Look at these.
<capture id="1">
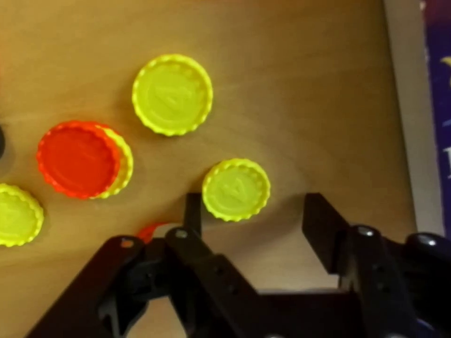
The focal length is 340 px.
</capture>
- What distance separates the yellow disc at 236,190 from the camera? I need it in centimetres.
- I'd say 16.0 centimeters.
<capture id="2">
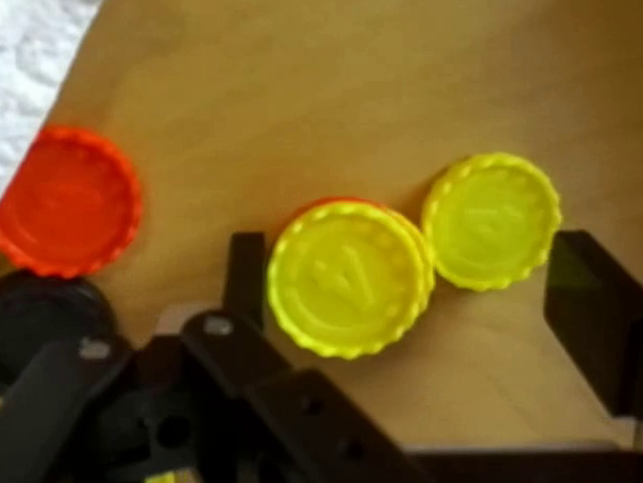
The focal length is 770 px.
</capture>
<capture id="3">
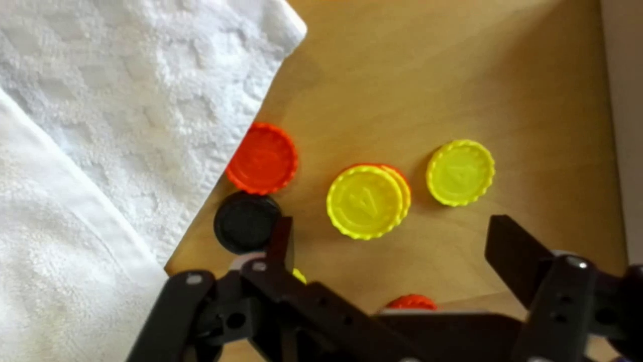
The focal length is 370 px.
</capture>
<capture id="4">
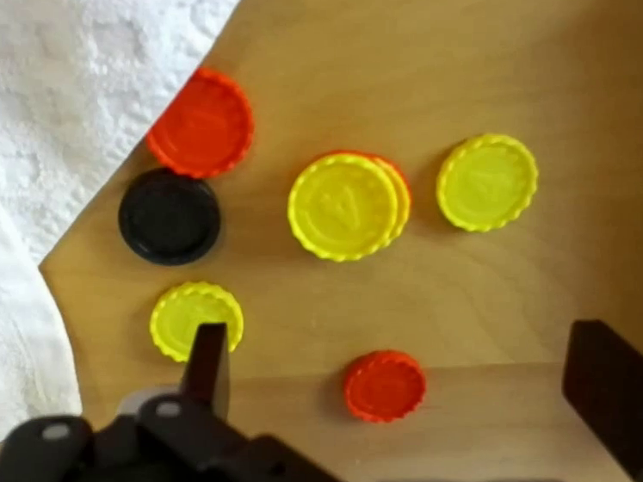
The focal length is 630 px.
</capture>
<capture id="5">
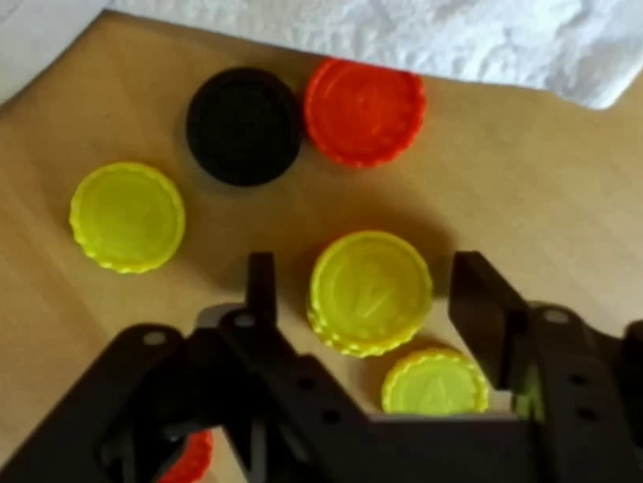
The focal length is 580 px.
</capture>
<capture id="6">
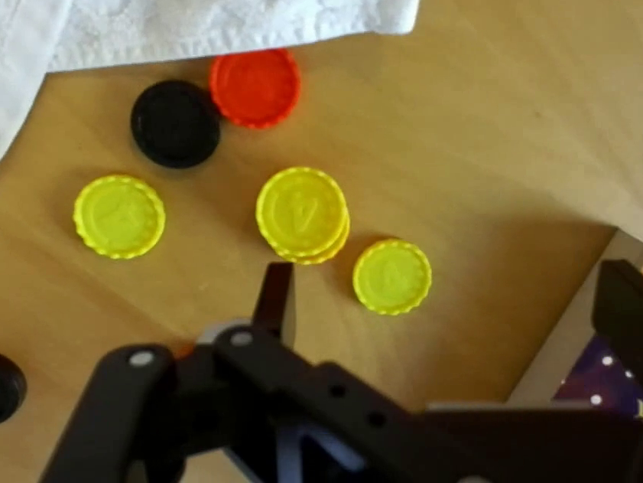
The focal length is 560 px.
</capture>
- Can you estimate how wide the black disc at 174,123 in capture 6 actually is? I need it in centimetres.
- Around 3.1 centimeters across.
